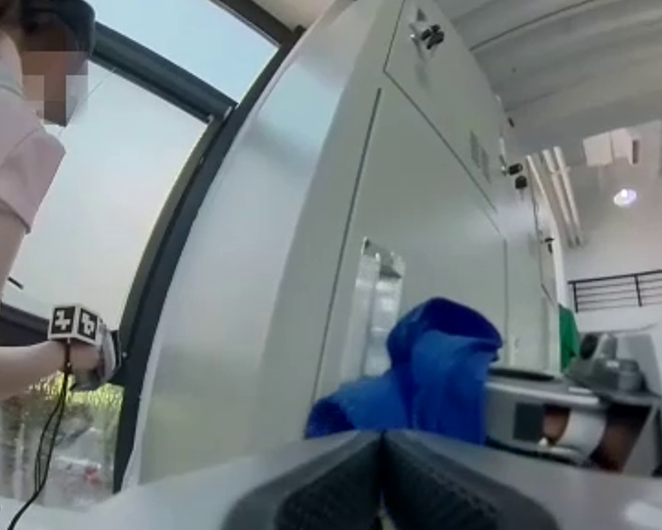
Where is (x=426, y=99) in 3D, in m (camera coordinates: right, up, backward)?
(0.102, 0.190, -0.280)

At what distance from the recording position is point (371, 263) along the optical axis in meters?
0.172

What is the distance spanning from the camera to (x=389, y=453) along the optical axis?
89mm

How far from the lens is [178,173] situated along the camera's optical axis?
798 millimetres

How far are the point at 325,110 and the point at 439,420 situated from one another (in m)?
0.209

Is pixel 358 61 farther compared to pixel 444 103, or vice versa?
pixel 444 103

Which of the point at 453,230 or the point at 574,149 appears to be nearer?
the point at 453,230

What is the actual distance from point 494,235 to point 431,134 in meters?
0.171

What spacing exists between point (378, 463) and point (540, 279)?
642 millimetres

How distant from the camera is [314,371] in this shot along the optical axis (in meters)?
0.132

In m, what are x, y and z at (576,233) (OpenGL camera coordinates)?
(5.133, 0.794, -4.507)

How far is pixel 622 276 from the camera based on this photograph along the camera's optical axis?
374.0 centimetres

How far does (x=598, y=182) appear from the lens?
3585mm

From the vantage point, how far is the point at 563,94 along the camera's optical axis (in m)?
1.215

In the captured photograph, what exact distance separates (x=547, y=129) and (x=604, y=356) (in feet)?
6.173

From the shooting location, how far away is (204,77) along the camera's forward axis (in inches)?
34.38

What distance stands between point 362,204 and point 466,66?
506mm

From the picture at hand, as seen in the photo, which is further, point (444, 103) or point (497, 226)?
point (497, 226)

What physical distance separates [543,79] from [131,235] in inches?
84.89

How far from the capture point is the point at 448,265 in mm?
239

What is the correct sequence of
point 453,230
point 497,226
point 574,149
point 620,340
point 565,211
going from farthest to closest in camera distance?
point 565,211
point 574,149
point 497,226
point 453,230
point 620,340

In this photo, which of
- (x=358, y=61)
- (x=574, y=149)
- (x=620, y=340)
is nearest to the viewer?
(x=620, y=340)

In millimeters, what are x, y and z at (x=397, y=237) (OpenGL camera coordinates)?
(47, 20, -196)
